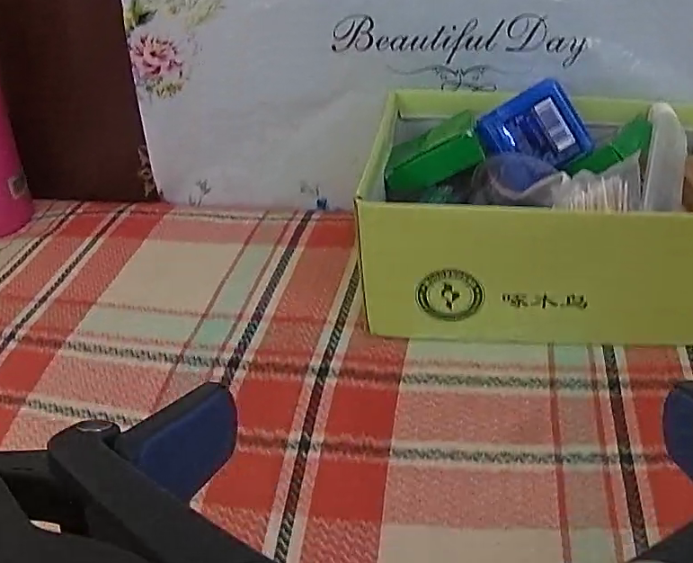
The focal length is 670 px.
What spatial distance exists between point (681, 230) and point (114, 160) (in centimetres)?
43.2

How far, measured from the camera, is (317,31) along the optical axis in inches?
17.22

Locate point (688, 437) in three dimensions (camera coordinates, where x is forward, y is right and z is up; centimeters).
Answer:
(11.8, 6.6, -3.2)

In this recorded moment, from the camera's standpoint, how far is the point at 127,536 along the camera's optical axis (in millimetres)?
75

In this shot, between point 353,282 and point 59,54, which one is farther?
point 59,54

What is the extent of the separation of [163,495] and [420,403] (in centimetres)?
26.6

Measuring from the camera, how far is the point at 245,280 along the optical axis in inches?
17.02

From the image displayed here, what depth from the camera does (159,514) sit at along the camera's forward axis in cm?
7.8

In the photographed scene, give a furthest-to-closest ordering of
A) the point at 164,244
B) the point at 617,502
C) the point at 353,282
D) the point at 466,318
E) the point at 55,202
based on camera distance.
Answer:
the point at 55,202, the point at 164,244, the point at 353,282, the point at 466,318, the point at 617,502

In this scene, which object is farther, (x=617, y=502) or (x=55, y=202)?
(x=55, y=202)

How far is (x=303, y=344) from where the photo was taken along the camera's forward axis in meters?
0.379

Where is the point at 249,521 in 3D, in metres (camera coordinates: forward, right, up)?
(0.289, -0.046, -0.109)

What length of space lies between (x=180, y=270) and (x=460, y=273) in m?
0.201

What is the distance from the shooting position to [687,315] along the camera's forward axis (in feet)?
1.103

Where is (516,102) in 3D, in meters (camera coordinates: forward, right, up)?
(0.390, 0.103, 0.110)

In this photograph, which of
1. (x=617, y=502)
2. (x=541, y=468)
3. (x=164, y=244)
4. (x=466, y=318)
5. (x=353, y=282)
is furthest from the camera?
(x=164, y=244)

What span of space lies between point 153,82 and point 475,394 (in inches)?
12.86

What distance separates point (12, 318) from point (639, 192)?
40.1 cm

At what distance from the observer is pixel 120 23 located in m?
0.456

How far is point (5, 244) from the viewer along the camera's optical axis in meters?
0.493

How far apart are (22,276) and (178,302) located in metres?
0.136

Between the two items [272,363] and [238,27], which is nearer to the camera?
[272,363]

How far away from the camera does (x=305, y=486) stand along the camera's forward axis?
304 mm
